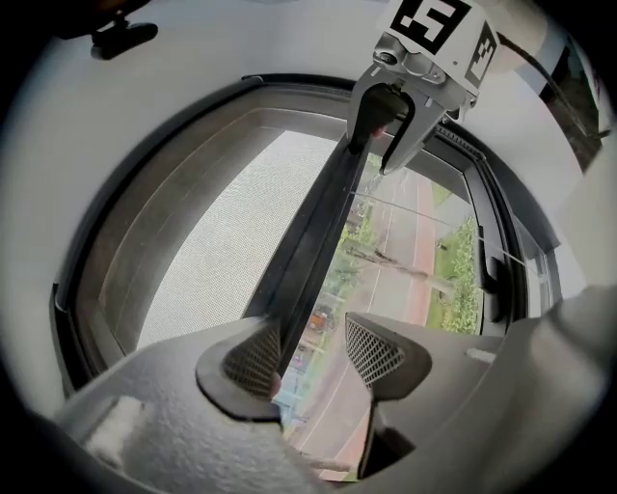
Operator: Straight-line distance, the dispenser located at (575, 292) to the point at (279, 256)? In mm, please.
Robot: no dispenser in view
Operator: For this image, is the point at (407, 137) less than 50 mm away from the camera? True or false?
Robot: false
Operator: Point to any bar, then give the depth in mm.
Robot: (317, 223), 114 mm
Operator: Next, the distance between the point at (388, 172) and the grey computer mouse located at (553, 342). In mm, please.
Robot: grey computer mouse not found
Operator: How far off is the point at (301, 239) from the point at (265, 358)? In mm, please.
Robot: 81 mm
